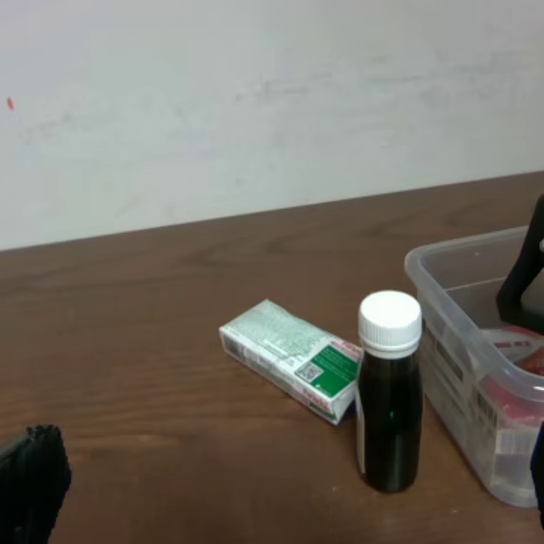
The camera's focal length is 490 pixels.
**Question:** Tell me if the tool tip is pointed at the white cap located at 390,322 with no more than 3 cm of miss.
**Answer:** no

**Question:** Determine if the end effector, advanced 26 cm along its pointing direction, would still be short of the white cap located at 390,322.
**Answer:** no

